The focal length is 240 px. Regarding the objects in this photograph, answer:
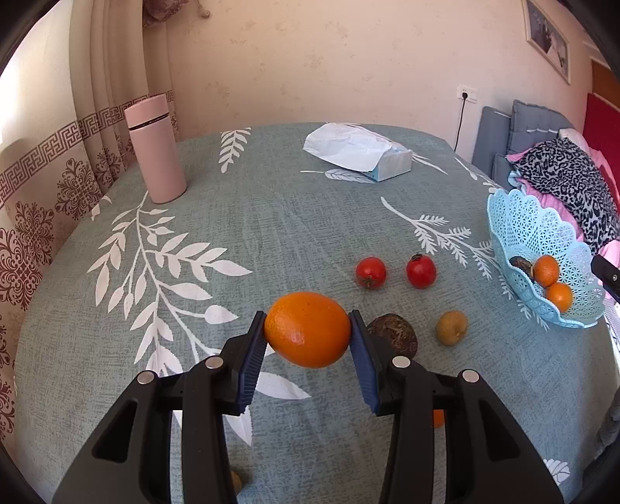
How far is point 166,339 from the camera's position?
0.535 feet

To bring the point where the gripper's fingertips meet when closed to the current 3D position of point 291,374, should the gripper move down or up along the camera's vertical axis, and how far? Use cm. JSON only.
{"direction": "down", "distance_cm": 4.7}

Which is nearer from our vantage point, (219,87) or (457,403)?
(457,403)

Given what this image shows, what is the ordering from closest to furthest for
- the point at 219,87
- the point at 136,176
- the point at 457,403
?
the point at 457,403
the point at 136,176
the point at 219,87

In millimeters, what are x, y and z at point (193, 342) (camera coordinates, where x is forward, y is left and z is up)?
(164, 90, -68)

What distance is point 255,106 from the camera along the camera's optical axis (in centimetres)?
87.5

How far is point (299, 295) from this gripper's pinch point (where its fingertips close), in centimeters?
2.3

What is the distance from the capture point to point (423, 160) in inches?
16.11

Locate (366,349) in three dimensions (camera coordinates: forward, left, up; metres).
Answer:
(0.088, -0.024, -0.037)

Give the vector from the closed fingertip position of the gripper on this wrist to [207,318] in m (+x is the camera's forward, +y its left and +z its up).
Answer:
(0.049, 0.082, -0.017)

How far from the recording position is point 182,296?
0.195 metres

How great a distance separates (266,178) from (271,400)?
29.4 centimetres

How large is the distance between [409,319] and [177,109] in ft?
3.723

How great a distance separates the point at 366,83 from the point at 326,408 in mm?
1197

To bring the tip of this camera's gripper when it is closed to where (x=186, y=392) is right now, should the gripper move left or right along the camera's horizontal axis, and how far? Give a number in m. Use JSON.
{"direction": "left", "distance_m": 0.039}

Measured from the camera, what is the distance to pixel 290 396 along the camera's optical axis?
0.139 m

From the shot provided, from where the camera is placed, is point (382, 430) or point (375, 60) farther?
point (375, 60)

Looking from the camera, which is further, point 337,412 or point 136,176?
point 136,176

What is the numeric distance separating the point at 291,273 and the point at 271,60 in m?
0.998

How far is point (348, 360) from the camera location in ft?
0.515

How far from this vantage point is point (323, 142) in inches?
12.81

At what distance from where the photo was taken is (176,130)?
80.2 centimetres

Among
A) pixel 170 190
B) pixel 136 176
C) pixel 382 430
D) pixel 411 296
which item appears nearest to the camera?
pixel 382 430

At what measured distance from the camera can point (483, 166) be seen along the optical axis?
1.145m

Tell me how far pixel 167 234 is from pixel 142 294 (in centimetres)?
8.7

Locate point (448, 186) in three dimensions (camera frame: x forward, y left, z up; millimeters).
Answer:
(339, -238, 117)

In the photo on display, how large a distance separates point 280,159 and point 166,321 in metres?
0.317
